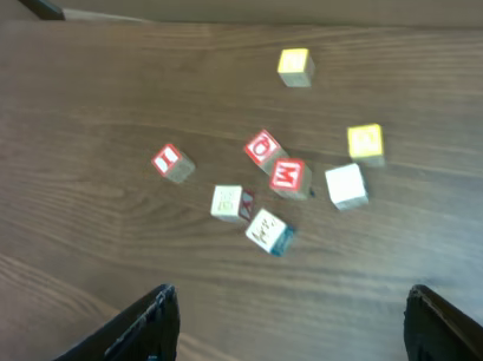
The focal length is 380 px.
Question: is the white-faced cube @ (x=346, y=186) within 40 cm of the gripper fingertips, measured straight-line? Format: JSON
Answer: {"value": true}

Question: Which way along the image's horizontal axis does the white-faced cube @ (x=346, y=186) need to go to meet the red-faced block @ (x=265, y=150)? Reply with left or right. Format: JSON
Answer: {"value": "left"}

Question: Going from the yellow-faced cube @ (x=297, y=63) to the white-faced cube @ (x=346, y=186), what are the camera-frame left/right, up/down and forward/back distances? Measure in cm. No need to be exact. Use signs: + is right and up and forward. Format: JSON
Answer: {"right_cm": 4, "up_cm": -13, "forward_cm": -7}

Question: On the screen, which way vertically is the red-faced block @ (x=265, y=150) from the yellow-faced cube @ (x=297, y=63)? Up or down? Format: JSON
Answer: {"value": "down"}

